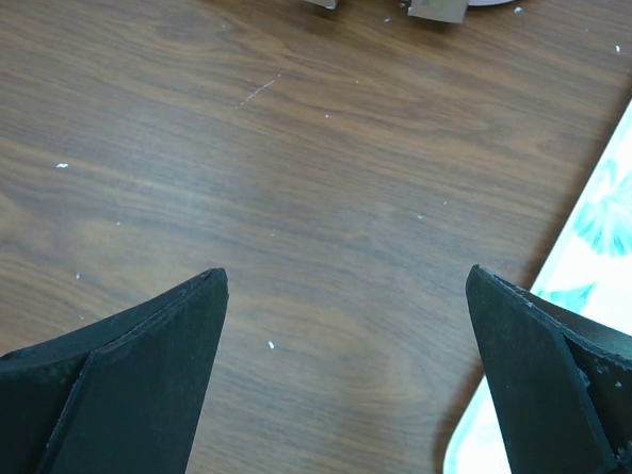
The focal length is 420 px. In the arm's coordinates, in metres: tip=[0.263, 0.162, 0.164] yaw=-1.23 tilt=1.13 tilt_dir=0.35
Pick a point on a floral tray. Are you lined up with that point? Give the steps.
Floral tray: at (612, 267)
Where the gripper would land if lowered straight down: (352, 306)
Error right in the picture ≈ 0.183 m
Error up in the picture ≈ 0.024 m
Picture right, in the arm's axes = (cos(yaw), sin(yaw)) = (cos(-1.23), sin(-1.23)) = (0.334, -0.942)
Picture up, in the arm's axes = (-sin(yaw), cos(yaw)) = (0.942, 0.334)
Move = error right × picture right + error up × picture up = 0.183 × (0.334, -0.942) + 0.024 × (0.942, 0.334) = (0.084, -0.164) m
Target = tip + move = (0.263, 0.162) + (0.084, -0.164) = (0.347, -0.002) m
Distance to move = √(0.084² + (-0.164)²) = 0.184 m
Lined up (within 0.02 m)? 0.184 ≥ 0.02, so no
